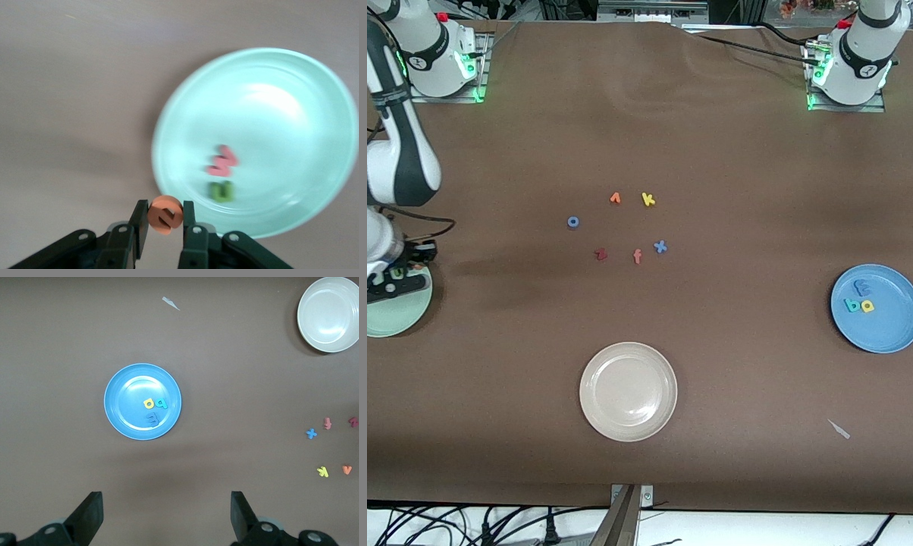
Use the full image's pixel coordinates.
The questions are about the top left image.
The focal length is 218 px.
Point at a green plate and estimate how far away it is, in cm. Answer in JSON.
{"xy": [291, 84], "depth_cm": 20.9}
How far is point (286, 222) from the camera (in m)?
0.243
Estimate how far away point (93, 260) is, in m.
0.104
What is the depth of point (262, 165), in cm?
24.0
